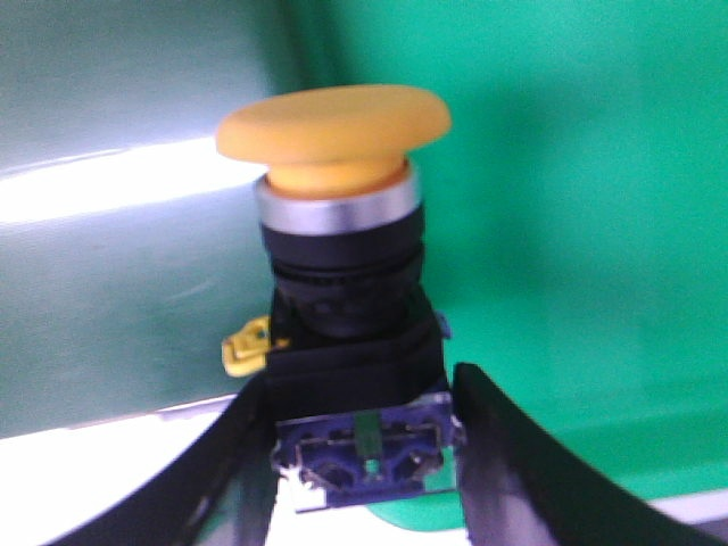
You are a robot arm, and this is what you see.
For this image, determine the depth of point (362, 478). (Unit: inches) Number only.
4.3
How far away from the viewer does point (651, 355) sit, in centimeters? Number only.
24.6
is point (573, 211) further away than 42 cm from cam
Nope.
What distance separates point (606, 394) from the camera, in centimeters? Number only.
25.0
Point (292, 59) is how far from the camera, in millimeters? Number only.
173
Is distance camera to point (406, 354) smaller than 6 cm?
Nope.
